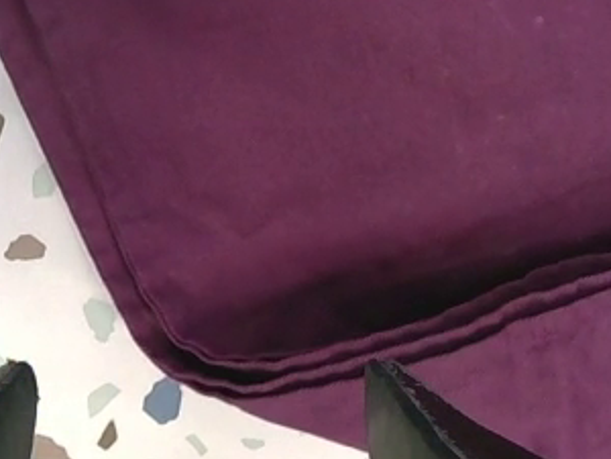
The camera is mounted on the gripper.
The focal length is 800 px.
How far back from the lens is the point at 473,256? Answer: 10.0 in
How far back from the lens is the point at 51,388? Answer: 9.4 in
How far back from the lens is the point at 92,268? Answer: 8.8 in
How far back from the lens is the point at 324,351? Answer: 9.7 in
